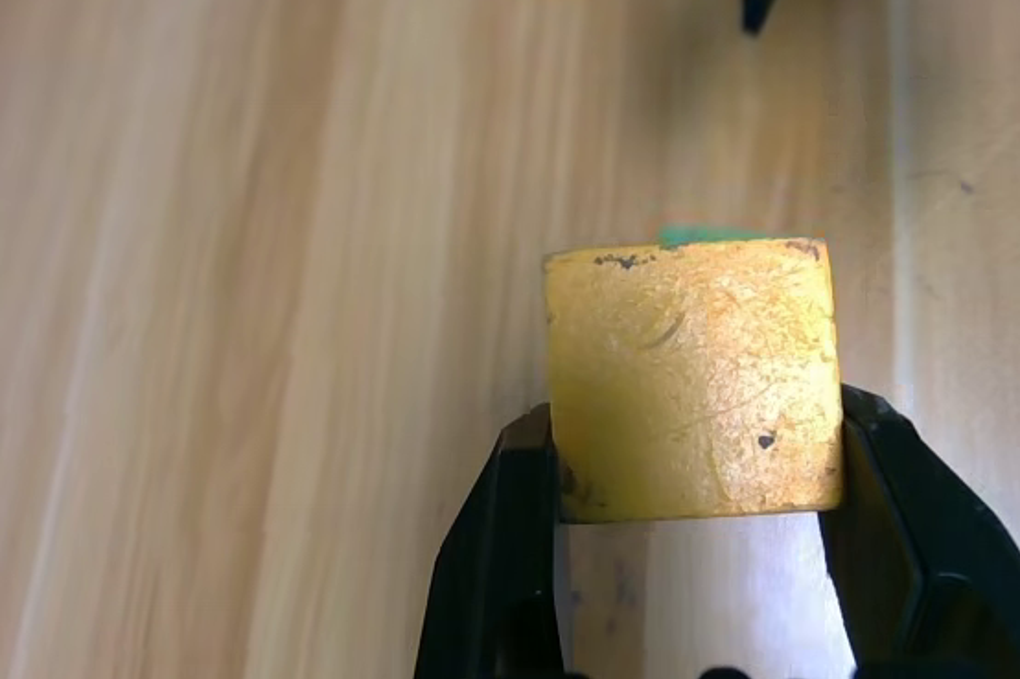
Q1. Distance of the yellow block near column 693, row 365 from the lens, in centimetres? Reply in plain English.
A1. The distance between the lens and the yellow block near column 693, row 365 is 10.7 centimetres.

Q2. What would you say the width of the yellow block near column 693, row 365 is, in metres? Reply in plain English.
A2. The yellow block near column 693, row 365 has a width of 0.042 metres.

